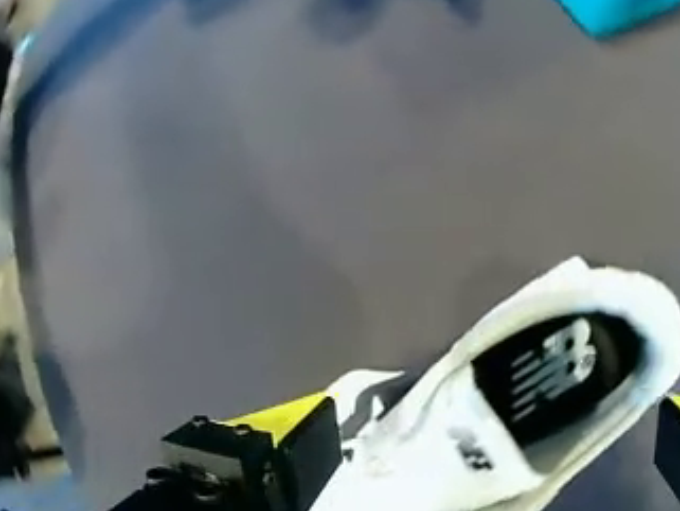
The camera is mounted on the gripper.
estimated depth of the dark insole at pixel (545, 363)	208 millimeters
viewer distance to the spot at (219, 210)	342 millimeters
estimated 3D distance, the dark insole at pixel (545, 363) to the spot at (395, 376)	98 millimeters
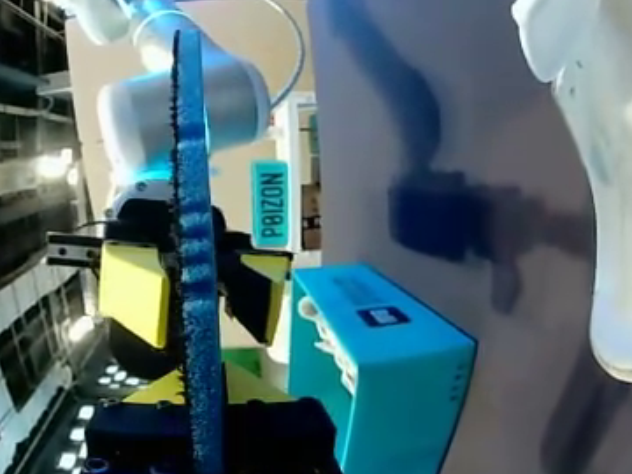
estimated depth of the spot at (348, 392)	744 millimeters
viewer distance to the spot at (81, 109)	1785 millimeters
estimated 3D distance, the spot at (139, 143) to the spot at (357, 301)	342 millimeters
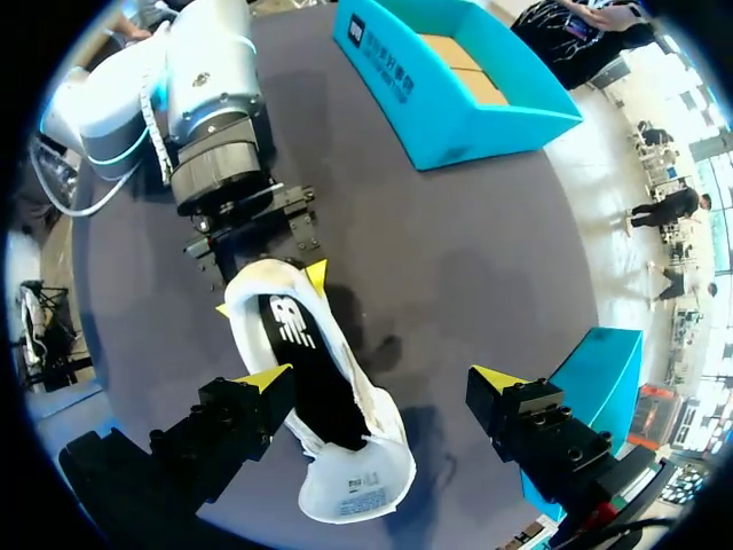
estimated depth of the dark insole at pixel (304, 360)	216 millimeters
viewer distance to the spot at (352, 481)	133 millimeters
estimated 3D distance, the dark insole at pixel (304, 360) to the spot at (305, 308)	52 millimeters
